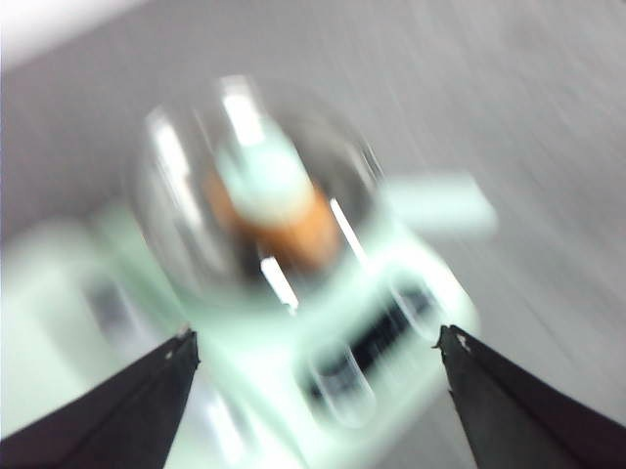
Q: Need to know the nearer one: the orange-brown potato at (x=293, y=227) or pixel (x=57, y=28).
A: The orange-brown potato at (x=293, y=227) sits closer.
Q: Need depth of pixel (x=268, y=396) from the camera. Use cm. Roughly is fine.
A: It's 31 cm away.
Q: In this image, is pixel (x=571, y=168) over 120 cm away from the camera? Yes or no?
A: No.
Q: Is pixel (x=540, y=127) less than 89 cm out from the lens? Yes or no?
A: Yes.
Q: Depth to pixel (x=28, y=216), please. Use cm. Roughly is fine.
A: Depth: 42 cm.
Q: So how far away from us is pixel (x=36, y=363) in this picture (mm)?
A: That's 278 mm.
